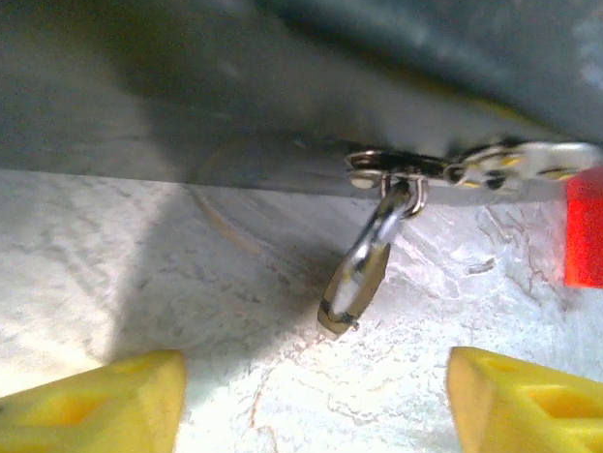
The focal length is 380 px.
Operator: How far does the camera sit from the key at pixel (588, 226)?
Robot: Roughly 23.2 centimetres.
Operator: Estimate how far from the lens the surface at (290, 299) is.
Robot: Roughly 12.0 centimetres.
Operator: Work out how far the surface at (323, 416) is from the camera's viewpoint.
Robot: Roughly 12.7 centimetres.
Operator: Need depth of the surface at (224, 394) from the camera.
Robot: Roughly 10.7 centimetres.
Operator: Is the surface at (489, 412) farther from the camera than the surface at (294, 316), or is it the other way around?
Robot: The surface at (294, 316).
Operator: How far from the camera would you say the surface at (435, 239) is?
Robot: Roughly 16.2 centimetres.
